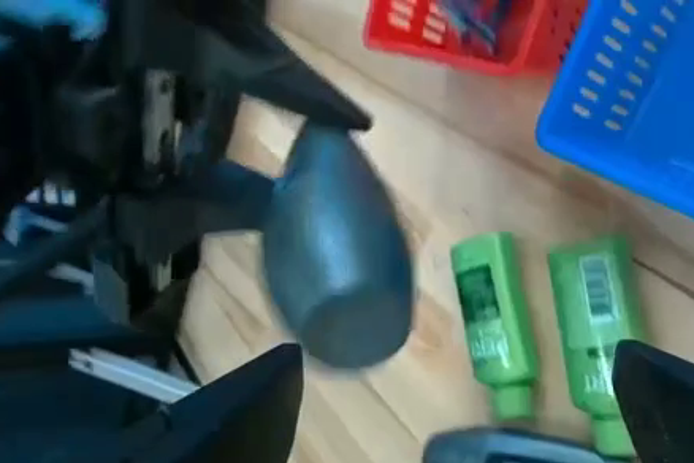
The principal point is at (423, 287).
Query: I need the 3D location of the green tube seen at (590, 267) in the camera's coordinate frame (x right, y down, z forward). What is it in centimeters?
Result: (7.7, -0.7, 23.3)
